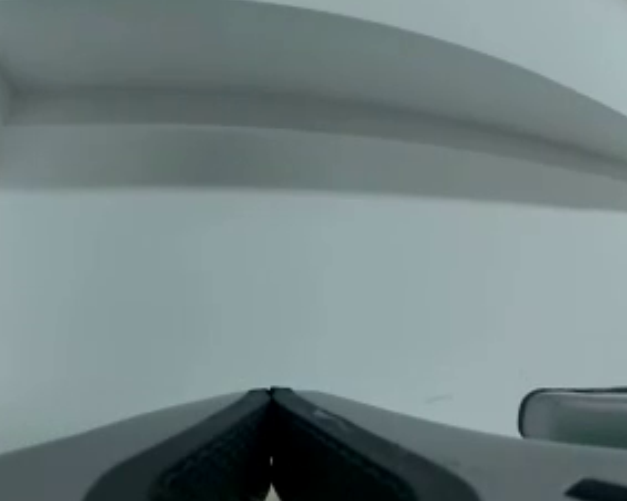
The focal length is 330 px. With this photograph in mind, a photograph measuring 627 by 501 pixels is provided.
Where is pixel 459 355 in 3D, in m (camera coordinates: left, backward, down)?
(-0.207, -0.455, 0.148)

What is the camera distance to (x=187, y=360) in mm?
333

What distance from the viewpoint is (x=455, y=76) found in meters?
0.44

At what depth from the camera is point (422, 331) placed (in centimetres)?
44.1

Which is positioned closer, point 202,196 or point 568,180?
point 202,196

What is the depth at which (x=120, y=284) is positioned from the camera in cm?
32.4

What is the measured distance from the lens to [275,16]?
0.31 m

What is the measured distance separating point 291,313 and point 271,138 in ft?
0.75

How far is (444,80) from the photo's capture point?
1.496 feet

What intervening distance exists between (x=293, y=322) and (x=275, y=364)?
5.2 centimetres

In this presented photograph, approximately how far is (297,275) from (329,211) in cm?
9.5

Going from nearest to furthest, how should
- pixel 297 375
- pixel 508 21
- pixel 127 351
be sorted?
pixel 127 351, pixel 297 375, pixel 508 21

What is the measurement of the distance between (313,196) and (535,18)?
511 millimetres

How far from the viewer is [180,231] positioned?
0.36m

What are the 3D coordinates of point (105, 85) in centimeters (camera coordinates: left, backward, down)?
(27.0, -35.8, -21.9)

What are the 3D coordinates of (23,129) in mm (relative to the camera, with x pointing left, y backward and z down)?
(358, -309, -151)

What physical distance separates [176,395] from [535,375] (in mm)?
544

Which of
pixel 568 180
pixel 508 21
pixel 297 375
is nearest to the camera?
pixel 297 375

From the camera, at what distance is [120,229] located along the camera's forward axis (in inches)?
13.20

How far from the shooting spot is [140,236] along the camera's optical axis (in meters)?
0.34

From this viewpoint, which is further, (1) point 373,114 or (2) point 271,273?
(1) point 373,114

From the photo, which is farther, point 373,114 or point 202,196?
point 373,114

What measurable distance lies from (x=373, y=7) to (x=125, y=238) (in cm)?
38.5
